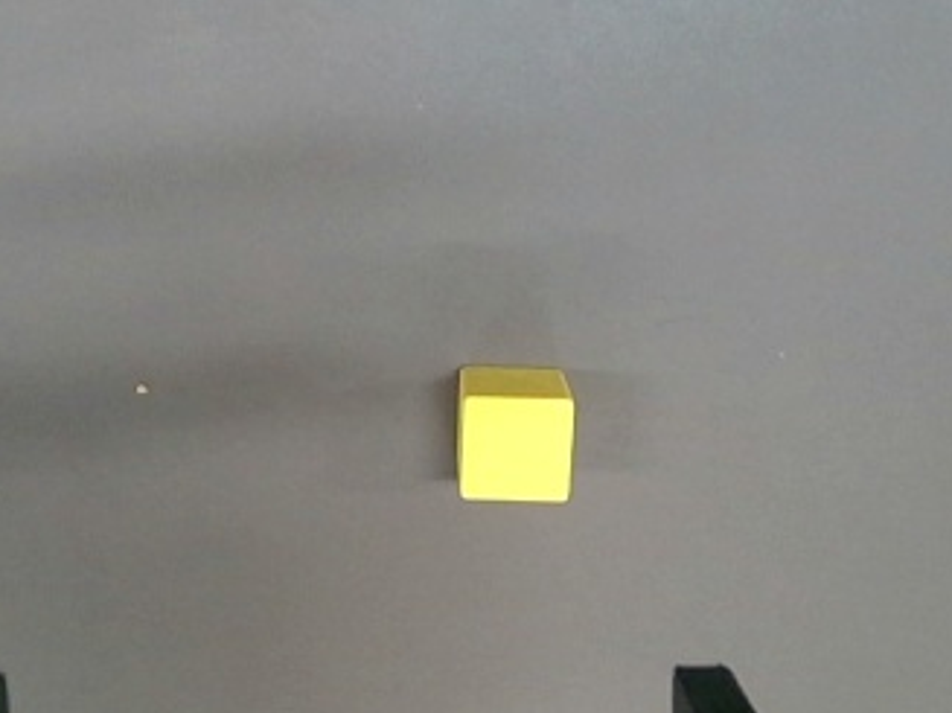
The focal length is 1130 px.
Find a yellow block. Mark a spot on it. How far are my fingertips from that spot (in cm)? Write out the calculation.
Where the fingertips would meet: pixel (343, 691), depth ~ 16.4 cm
Yellow block: pixel (516, 408), depth ~ 50.9 cm
Ahead = object depth - fingertip depth = 50.9 - 16.4 = 34.5 cm
Right of the fingertips ~ 5.5 cm
Down from the fingertips ~ -0.2 cm
Distance = sqrt(ahead**2 + right**2 + down**2) = sqrt(34.5**2 + 5.5**2 + (-0.2)**2) = 34.9 cm
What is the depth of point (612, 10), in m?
0.511
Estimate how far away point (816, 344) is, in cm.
54.3
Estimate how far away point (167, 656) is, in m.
0.586
